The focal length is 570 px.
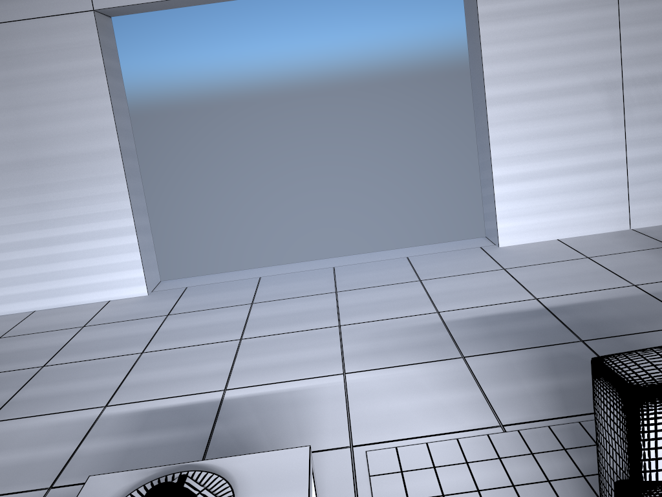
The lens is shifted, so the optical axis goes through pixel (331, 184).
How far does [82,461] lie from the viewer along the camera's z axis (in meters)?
2.41

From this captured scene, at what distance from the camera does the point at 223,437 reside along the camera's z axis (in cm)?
244

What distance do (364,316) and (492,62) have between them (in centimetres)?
219

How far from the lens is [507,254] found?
438 centimetres

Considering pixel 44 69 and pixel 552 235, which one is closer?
pixel 44 69

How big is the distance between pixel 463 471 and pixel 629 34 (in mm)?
3646

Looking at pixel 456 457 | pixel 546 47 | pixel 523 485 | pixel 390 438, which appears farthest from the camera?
pixel 546 47

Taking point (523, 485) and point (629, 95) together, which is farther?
point (629, 95)

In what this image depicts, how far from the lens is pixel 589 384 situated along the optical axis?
2.48m

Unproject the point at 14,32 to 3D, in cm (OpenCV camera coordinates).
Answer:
(-235, -113, 423)

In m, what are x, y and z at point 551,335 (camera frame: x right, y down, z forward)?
(1.15, 0.78, 2.97)

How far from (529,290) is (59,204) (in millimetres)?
3508

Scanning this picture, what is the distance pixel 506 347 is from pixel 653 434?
4.85 ft

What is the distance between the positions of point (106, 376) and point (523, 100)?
346 centimetres

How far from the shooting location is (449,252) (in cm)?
461

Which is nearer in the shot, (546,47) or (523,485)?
(523,485)

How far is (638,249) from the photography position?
13.4 feet

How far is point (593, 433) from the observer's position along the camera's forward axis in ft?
7.03

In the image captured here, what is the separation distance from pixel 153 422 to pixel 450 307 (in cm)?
181

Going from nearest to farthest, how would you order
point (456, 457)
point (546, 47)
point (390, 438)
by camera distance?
point (456, 457) < point (390, 438) < point (546, 47)

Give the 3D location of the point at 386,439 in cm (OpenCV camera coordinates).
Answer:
(22, 102, 228)

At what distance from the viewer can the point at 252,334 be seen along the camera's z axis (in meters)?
3.51

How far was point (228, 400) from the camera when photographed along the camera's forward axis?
2753 millimetres
